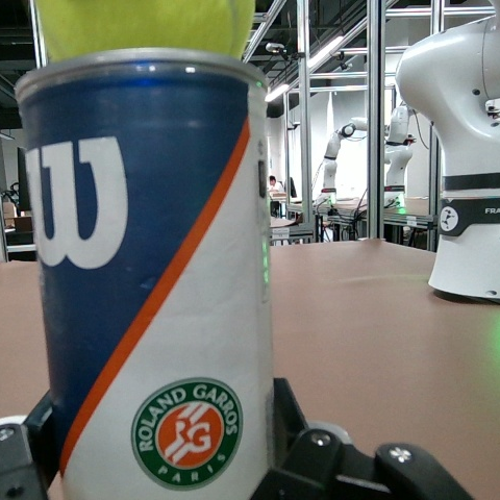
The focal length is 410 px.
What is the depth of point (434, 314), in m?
0.55
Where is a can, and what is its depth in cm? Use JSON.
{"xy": [146, 138], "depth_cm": 9.0}
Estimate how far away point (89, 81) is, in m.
0.09
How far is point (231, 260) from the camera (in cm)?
10.2
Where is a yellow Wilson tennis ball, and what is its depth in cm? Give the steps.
Pixel: (78, 26)
Endpoints: (43, 30), (249, 30)
Apparent size = 249 - 43 = 206 px
Physical size ~ 5.7 cm
Distance = focal length * physical size / apparent size = 410 * 5.7 / 206 = 11.3 cm
